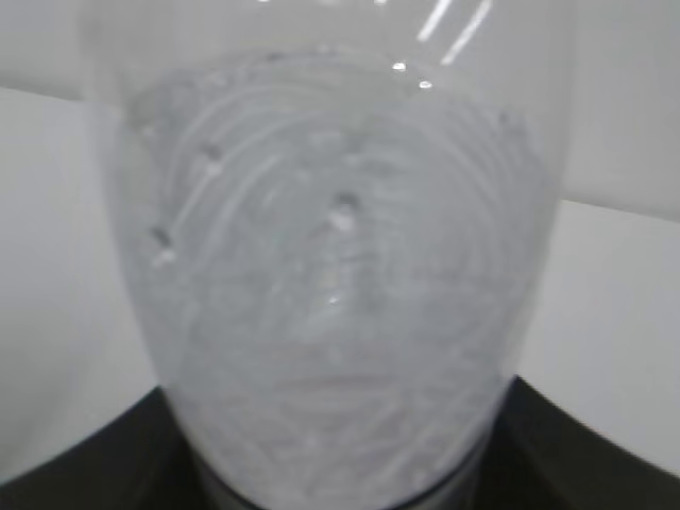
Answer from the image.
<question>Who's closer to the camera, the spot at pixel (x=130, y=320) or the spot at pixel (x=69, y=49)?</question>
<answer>The spot at pixel (x=130, y=320)</answer>
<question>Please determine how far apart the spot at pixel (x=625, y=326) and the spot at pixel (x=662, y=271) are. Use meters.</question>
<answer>Approx. 0.081 metres</answer>
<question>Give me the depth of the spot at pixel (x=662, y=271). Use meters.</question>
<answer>Approx. 0.389 metres</answer>
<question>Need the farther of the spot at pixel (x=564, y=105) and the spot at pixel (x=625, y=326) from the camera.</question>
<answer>The spot at pixel (x=564, y=105)</answer>
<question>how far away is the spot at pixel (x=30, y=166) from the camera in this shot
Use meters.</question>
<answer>Approx. 0.377 metres</answer>
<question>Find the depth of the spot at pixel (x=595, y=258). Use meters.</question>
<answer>Approx. 0.390 metres</answer>
